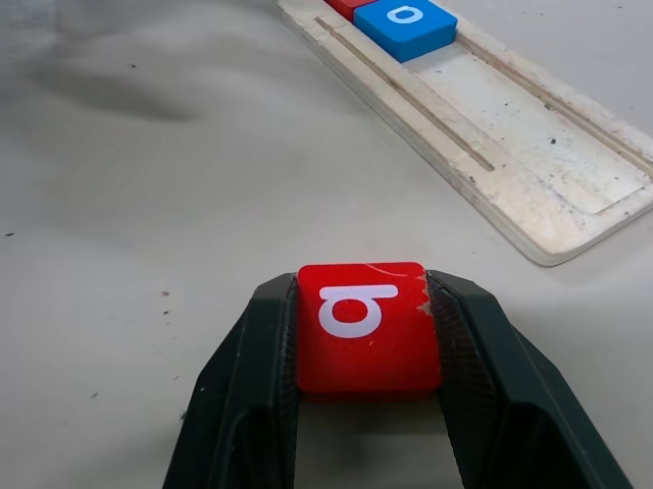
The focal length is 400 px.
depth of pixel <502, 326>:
2.7 in.
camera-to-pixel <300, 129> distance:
5.3 in.
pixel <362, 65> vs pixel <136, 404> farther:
Pixel <362, 65>.
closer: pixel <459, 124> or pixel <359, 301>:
Pixel <359, 301>.
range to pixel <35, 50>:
6.8 in.
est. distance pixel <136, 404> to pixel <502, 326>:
3.0 in.
